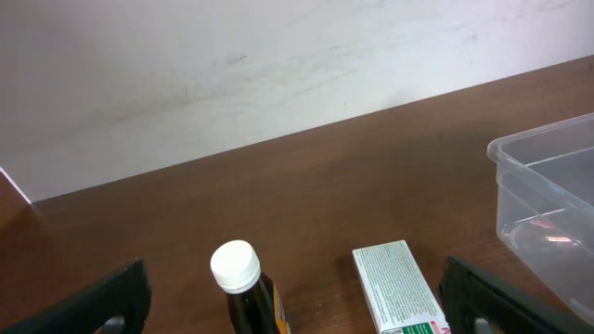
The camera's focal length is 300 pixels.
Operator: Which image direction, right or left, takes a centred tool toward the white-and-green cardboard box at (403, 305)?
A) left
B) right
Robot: B
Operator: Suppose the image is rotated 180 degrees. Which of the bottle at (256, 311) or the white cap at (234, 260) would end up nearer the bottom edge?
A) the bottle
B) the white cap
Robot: B
